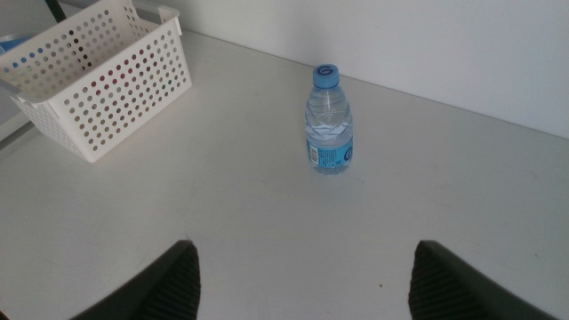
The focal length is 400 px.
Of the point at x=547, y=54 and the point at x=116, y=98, the point at x=116, y=98 is lower.
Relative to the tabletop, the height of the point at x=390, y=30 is 0.11m.
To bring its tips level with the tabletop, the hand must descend 0.35m.
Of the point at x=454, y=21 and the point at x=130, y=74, the point at x=454, y=21 is higher.
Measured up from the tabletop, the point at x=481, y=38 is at 0.12m.
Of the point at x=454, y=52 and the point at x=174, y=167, the point at x=174, y=167 is lower.
